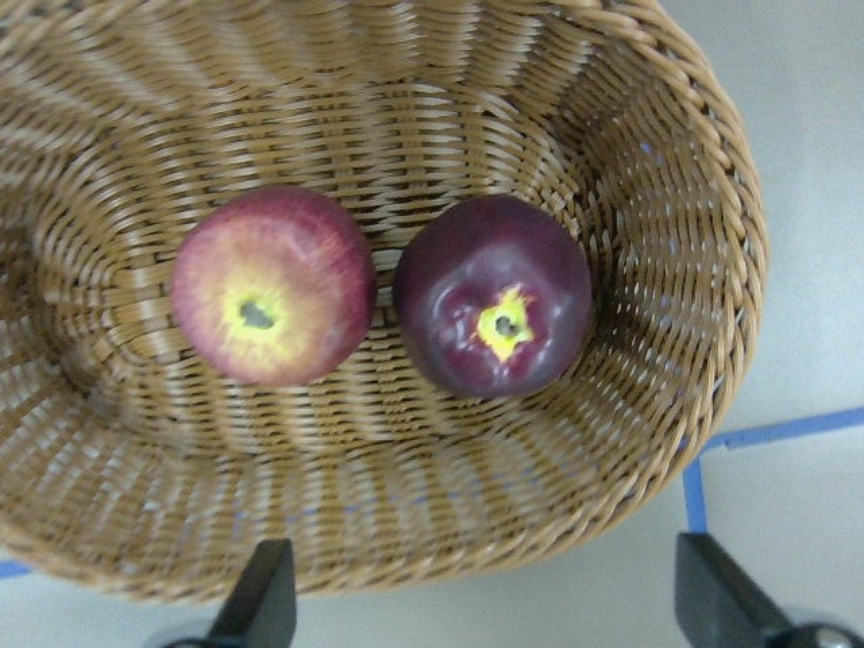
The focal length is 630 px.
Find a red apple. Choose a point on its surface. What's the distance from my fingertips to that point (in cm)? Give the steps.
Where the fingertips would meet: pixel (480, 550), depth: about 16.0 cm
Red apple: pixel (274, 276), depth: about 21.4 cm
Forward = object depth - fingertip depth = 21.4 - 16.0 = 5.4 cm
Right of the fingertips: about -6.6 cm
Down from the fingertips: about -7.4 cm
Distance = sqrt(forward^2 + right^2 + down^2) = sqrt(5.4^2 + (-6.6)^2 + (-7.4)^2) = 11.3 cm
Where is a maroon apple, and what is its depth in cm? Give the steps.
Position in the image: (493, 280)
Edge pixels: (492, 196), (492, 396)
Size in the image = 396 - 196 = 200 px
Real size: about 7.1 cm
Distance = focal length * real size / size in the image = 630 * 7.1 / 200 = 22.4 cm
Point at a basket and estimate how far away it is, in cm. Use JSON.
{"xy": [149, 469], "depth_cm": 29.6}
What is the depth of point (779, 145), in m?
0.285
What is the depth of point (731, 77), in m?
0.279
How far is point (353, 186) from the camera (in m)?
0.274
